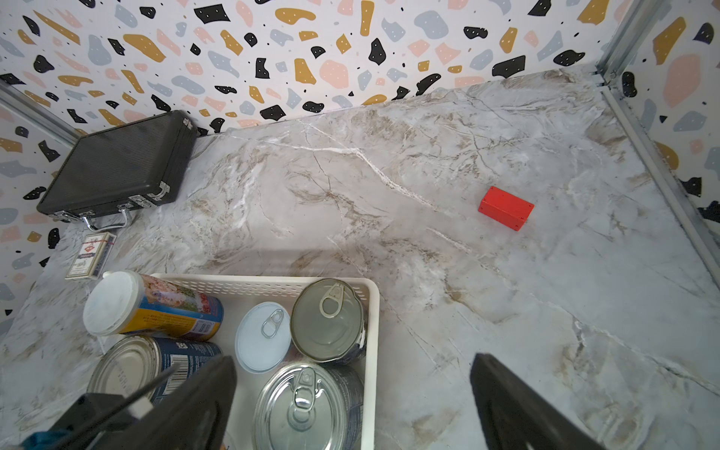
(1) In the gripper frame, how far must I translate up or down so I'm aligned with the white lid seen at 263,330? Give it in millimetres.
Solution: The TCP, moving up or down in the gripper frame to center on the white lid seen at 263,330, needs to go 160 millimetres down.
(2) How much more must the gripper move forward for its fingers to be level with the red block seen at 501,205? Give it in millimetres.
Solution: Approx. 256 millimetres.
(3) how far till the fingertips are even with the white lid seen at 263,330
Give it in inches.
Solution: The white lid seen at 263,330 is 6.3 inches ahead.
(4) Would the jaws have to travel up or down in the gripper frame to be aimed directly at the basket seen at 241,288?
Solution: For pointing at the basket seen at 241,288, the required vertical shift in gripper coordinates is down.
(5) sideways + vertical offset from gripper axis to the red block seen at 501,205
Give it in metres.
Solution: To center the red block seen at 501,205 on the tool axis, the gripper moves 0.196 metres right and 0.045 metres down.
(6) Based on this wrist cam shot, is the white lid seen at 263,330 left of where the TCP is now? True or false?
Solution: true
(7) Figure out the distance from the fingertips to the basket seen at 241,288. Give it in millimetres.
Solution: The basket seen at 241,288 is 308 millimetres away.
